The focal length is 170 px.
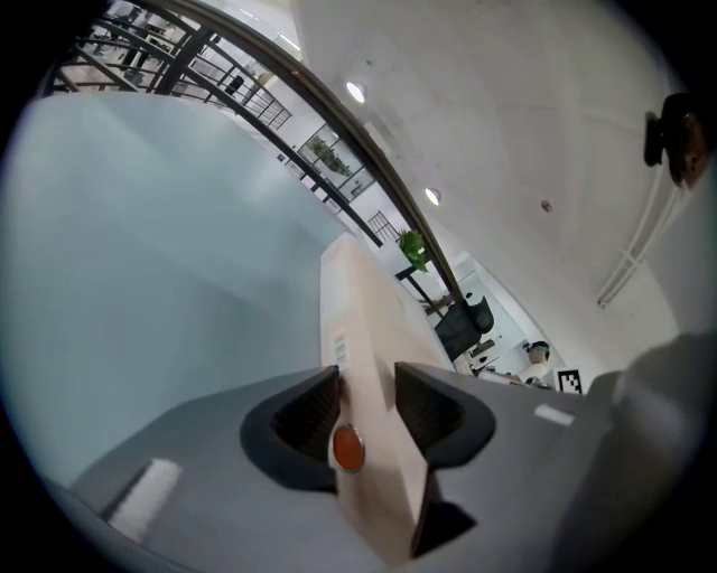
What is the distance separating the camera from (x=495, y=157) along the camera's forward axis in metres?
2.160

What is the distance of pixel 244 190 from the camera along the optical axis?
0.183m

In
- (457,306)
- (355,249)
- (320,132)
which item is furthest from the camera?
(320,132)

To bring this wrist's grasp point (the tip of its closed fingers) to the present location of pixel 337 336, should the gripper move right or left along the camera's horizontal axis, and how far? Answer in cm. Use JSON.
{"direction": "left", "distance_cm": 2.6}

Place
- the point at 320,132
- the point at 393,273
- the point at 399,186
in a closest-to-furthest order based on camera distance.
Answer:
the point at 393,273 < the point at 399,186 < the point at 320,132

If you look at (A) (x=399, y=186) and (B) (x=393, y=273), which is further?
(A) (x=399, y=186)

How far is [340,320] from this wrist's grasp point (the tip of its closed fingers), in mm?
42

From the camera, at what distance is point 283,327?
0.410ft

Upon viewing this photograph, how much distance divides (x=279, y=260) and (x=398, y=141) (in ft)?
18.712

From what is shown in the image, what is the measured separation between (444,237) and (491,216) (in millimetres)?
1426

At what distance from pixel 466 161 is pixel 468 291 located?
3.498 meters

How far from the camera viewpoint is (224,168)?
6.56 inches

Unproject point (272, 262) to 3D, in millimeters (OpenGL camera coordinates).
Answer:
(-89, 21, -159)

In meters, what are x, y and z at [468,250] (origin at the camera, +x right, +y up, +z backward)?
(2.607, 0.807, -3.621)

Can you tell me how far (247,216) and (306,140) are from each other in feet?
21.743

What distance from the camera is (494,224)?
3.350m

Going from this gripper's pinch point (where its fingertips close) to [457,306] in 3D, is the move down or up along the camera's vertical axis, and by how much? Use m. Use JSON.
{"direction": "down", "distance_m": 0.107}

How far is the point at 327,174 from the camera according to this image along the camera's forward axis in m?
5.441

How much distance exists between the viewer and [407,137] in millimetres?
3571

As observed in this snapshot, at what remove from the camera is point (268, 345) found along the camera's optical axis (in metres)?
0.104

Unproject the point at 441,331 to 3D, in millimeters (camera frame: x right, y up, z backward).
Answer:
(580, -346, -1111)

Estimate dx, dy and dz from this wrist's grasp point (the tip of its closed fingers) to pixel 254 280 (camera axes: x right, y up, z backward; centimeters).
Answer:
(-9.6, 5.6, -1.8)

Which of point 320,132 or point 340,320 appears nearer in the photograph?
point 340,320

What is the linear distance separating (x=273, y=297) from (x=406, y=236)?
36.7cm

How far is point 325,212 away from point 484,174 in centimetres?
404.7

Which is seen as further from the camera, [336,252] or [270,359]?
[336,252]

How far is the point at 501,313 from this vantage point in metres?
3.727
